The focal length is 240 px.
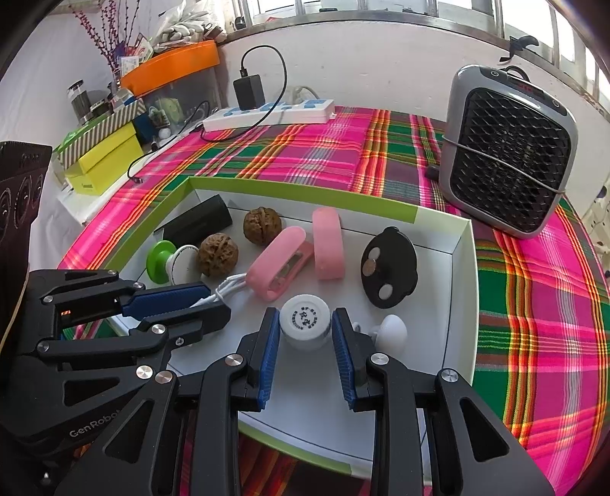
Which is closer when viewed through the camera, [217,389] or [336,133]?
[217,389]

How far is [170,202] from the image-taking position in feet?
0.612

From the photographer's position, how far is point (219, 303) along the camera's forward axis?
0.407ft

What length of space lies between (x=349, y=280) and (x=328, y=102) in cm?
33.2

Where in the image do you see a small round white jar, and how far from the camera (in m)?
(305, 319), 0.115 m

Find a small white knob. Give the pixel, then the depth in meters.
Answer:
(393, 330), 0.100 meters

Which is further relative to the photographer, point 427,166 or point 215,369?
point 427,166

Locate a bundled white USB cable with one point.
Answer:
(229, 284)

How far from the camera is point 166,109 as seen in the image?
400 millimetres

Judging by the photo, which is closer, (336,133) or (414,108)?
(336,133)

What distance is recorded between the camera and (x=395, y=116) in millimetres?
343

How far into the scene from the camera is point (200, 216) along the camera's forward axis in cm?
16.8

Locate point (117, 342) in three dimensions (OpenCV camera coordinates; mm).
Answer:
(-79, 37, 71)

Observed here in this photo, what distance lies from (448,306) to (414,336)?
0.031m

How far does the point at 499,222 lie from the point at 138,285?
26.7cm

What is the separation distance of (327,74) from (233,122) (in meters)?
0.231

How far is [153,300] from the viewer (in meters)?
0.113

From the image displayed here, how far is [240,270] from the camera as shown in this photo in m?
0.161

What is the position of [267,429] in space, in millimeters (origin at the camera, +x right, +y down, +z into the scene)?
(-18, 89, 95)

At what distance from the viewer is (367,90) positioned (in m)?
0.384
